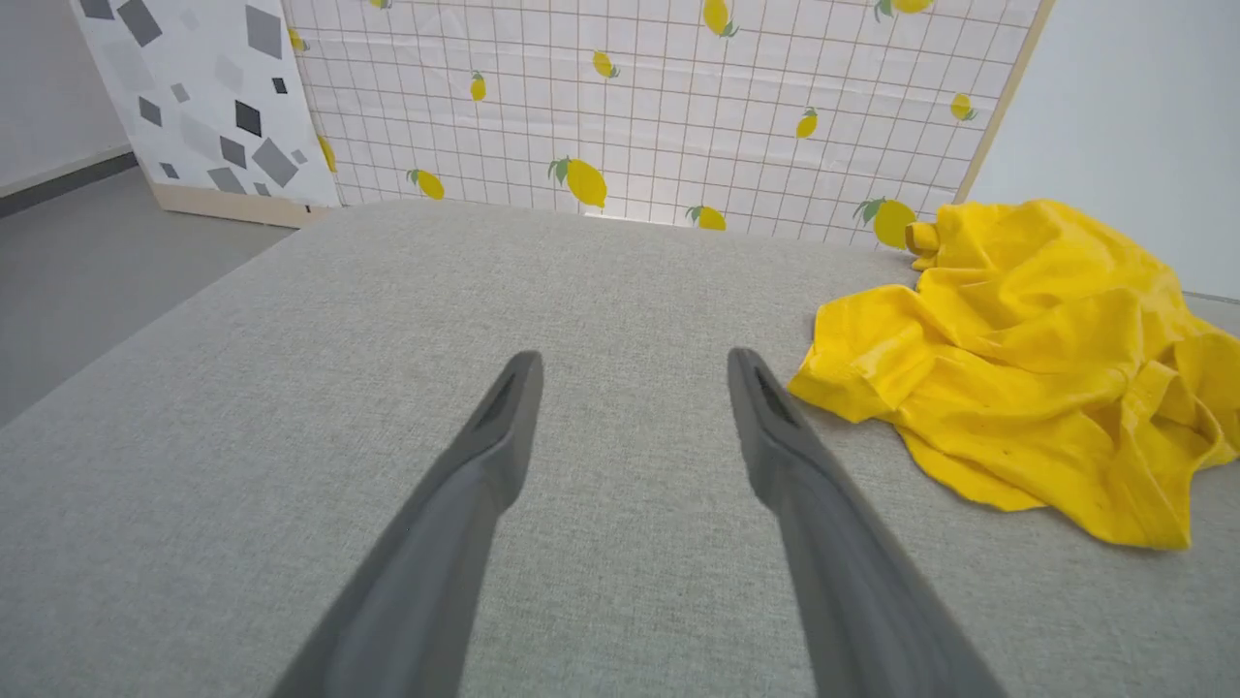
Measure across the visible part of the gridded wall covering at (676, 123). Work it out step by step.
True size ~ 123.0 cm
Edges: (316, 123), (989, 123)
Apparent size = 989 - 316 = 673 px
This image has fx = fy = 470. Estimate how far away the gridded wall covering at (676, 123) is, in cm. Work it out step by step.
Distance from the camera = focal length * true size / apparent size = 470 * 123.0 / 673 = 85.9 cm
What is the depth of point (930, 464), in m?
0.21
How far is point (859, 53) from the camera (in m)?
0.72
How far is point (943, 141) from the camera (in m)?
0.77
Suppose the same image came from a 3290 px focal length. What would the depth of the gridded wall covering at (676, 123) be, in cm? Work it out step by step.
Distance from the camera = focal length * true size / apparent size = 3290 * 123.0 / 673 = 601.3 cm
